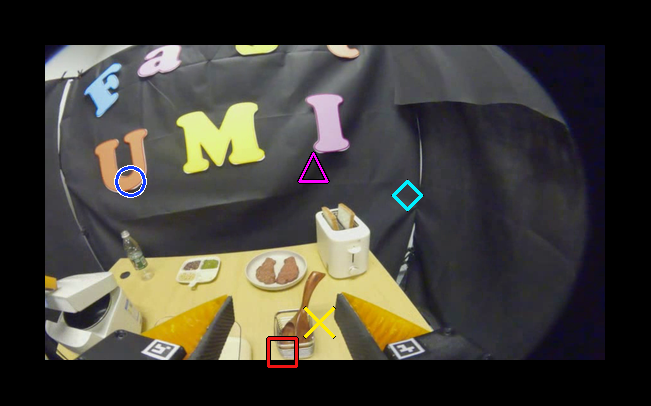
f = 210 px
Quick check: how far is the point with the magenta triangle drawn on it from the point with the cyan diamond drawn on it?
51.8 cm
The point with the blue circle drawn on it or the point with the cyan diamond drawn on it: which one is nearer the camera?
the point with the blue circle drawn on it
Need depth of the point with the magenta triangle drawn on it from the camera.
87.0 cm
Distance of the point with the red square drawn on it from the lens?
28.5 cm
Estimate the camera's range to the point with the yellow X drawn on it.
41.3 cm
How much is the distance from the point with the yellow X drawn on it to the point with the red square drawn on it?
14.2 cm
